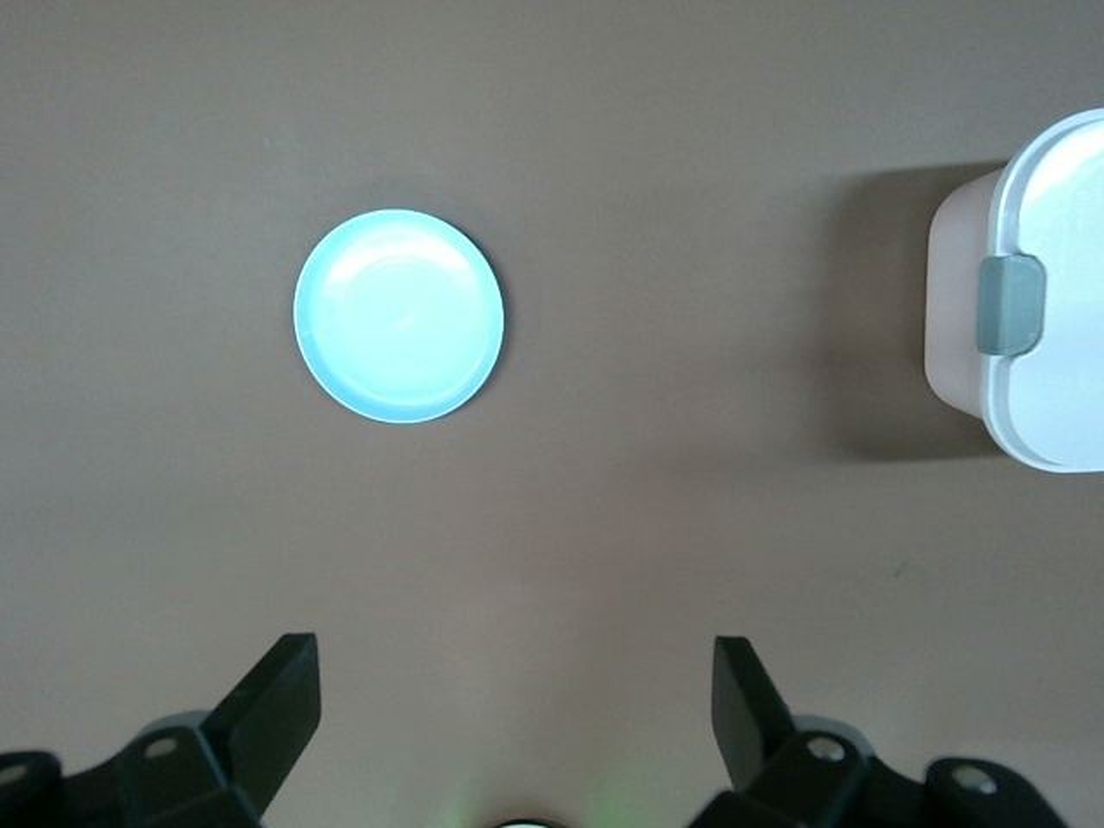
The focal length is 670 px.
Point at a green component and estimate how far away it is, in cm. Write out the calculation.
Pixel: (1013, 280)
Opposite edges: (1010, 256), (1010, 354)
Apparent size = 354 - 256 = 98 px
Real size ≈ 6.4 cm
Distance from the camera = focal length * real size / apparent size = 670 * 6.4 / 98 = 43.8 cm
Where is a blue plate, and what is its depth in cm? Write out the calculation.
Pixel: (401, 323)
Opposite edges: (398, 211), (398, 421)
Apparent size = 421 - 211 = 210 px
Real size ≈ 18.3 cm
Distance from the camera = focal length * real size / apparent size = 670 * 18.3 / 210 = 58.4 cm
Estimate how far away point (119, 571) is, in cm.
65.7
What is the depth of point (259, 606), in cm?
66.0
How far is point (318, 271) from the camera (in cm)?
57.8
